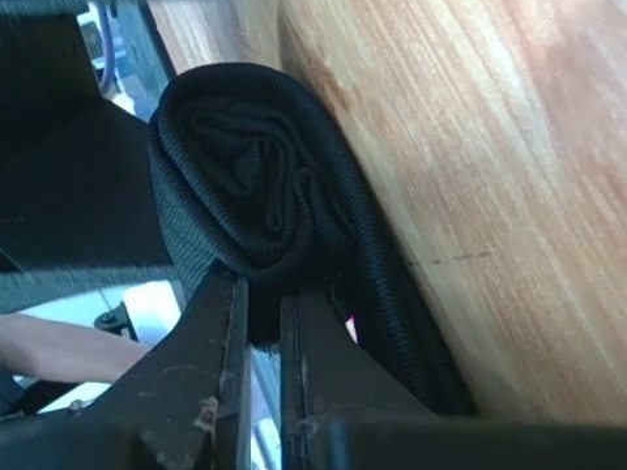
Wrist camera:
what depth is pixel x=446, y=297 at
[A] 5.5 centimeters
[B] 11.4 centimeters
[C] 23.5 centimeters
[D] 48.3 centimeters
[B] 11.4 centimeters
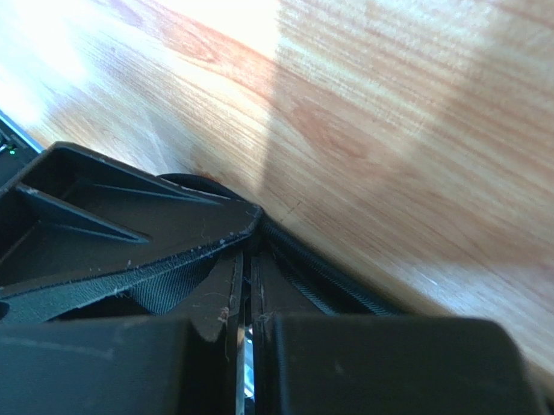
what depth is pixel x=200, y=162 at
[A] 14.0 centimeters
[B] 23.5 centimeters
[A] 14.0 centimeters
